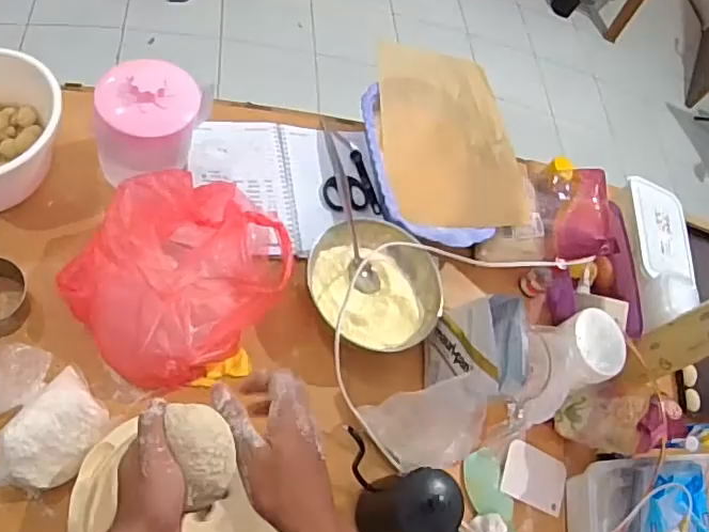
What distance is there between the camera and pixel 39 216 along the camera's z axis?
757mm

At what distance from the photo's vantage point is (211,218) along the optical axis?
771 millimetres

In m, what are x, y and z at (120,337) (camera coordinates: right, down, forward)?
(-0.250, 0.075, 0.671)

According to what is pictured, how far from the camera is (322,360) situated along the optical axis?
2.580 ft

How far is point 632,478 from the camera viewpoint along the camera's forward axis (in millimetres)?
800

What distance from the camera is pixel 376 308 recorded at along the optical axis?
31.73 inches

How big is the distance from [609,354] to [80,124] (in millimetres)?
740

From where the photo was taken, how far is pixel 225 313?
716 millimetres

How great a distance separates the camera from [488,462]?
0.805 m

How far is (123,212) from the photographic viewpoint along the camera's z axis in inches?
26.69

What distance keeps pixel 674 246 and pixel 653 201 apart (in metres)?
0.080

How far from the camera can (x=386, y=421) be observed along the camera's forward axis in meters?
0.733

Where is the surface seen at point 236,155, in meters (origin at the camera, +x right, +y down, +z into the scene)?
(-0.154, -0.151, 0.876)

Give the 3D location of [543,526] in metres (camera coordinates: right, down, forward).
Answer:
(0.265, 0.325, 0.800)

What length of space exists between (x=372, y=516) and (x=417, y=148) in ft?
1.604
